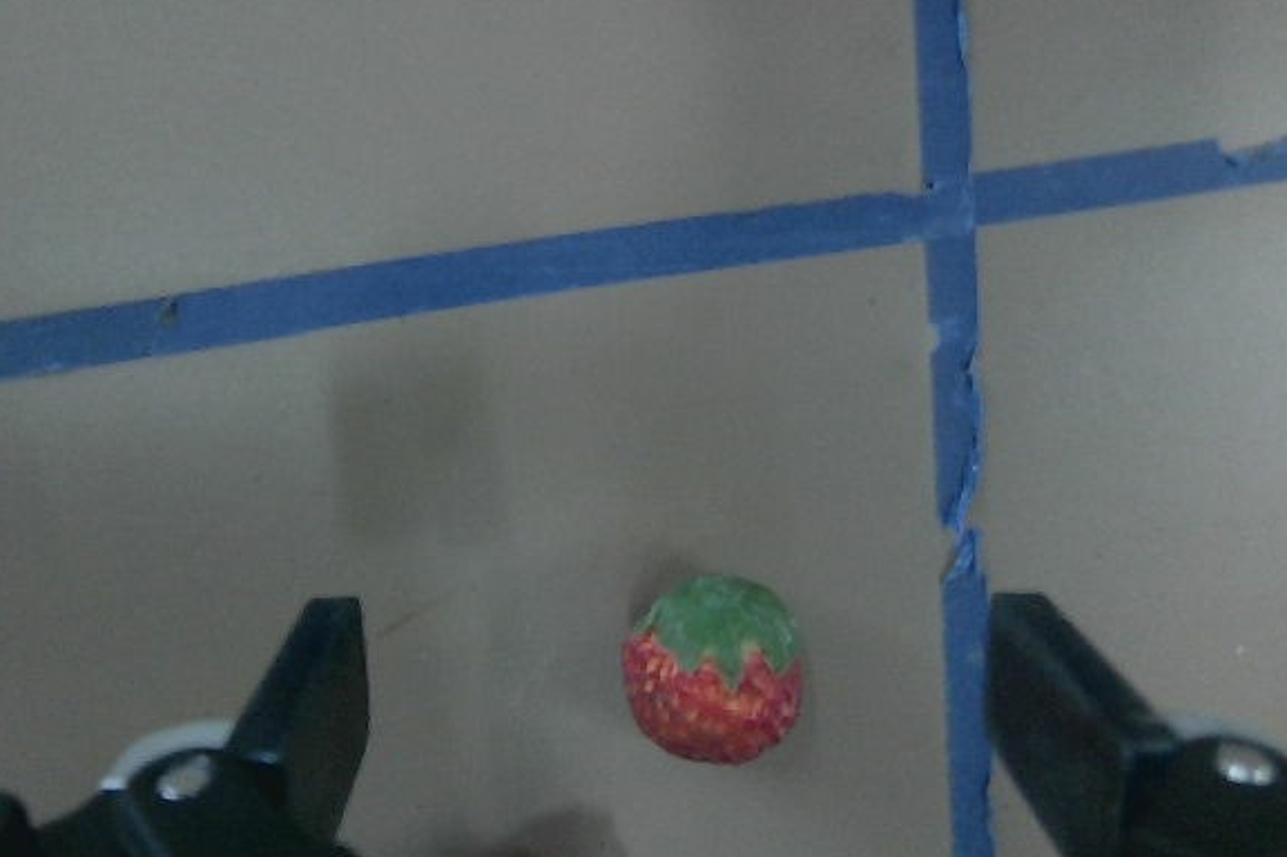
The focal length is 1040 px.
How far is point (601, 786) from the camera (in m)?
0.206
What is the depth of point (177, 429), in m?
0.179
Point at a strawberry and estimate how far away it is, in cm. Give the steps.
Position in the image: (710, 657)
Edge pixels: (712, 576), (712, 762)
Apparent span = 762 − 576 = 186 px
True span ≈ 3.1 cm
Depth = focal length × true span ÷ apparent span = 1040 × 3.1 ÷ 186 = 17.3 cm
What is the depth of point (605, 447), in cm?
19.0
